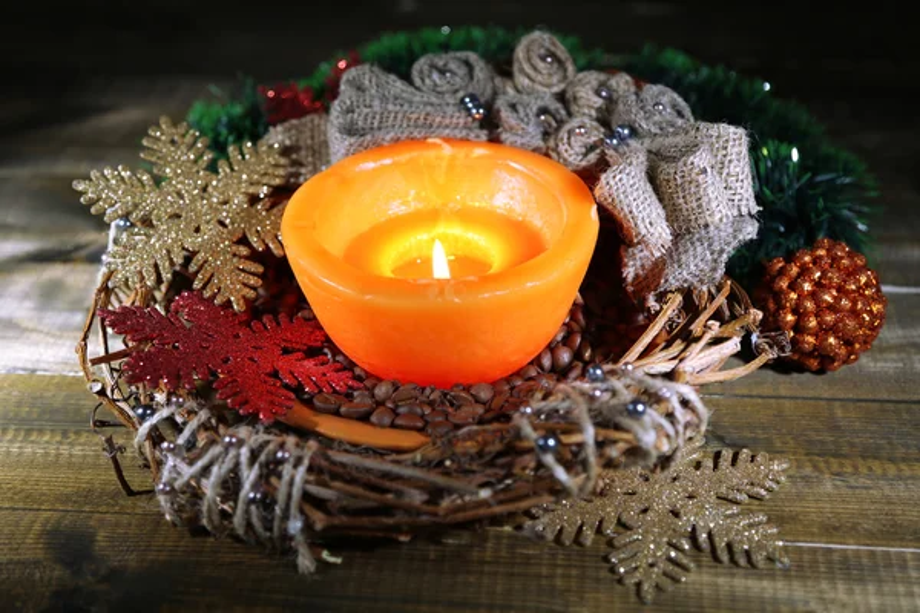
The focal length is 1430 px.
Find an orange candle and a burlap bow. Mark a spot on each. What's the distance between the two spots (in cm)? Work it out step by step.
Orange candle: at (440, 256), depth ≈ 51.6 cm
Burlap bow: at (583, 134), depth ≈ 54.8 cm
Difference in the image plane ≈ 7.3 cm
Depth difference = 54.8 − 51.6 = 3.2 cm
Straight-line distance = √(difference in the image plane² + depth difference²) = √(7.3² + 3.2²) = 8.0 cm
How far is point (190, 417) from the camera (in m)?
0.475
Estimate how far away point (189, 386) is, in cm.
48.5
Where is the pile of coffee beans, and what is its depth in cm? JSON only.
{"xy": [468, 397], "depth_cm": 48.4}
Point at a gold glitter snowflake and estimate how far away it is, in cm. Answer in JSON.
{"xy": [675, 515], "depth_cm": 48.0}
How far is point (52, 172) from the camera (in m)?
0.708
